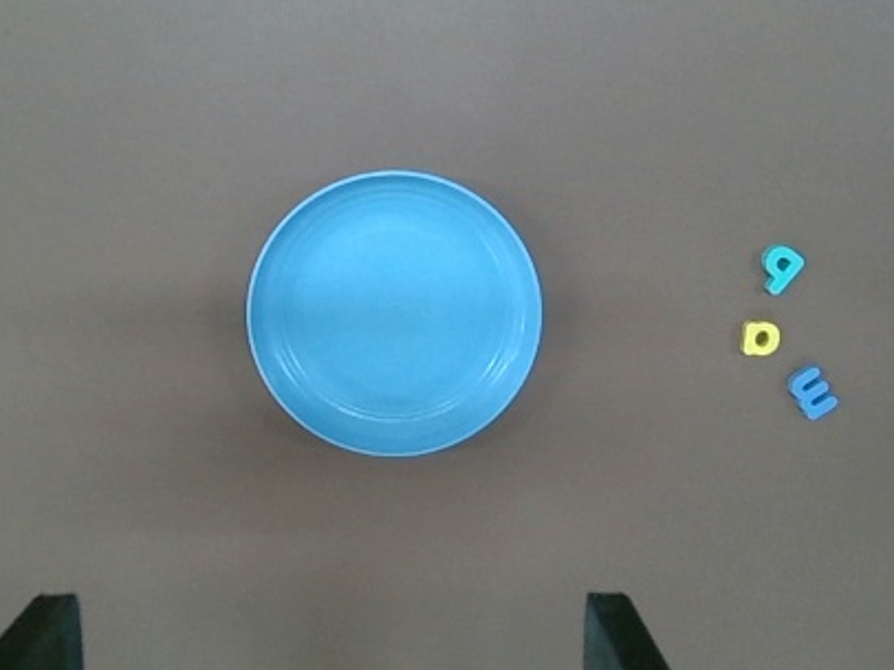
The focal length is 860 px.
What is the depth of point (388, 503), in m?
0.63
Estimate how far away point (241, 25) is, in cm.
55.7
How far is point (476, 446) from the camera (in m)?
0.62
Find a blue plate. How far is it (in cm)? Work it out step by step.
Position in the image: (395, 289)
Edges: (247, 314), (540, 314)
Size in the image = 540 - 247 = 293 px
True size ≈ 19.7 cm
Depth = focal length · true size / size in the image = 860 · 19.7 / 293 = 57.8 cm
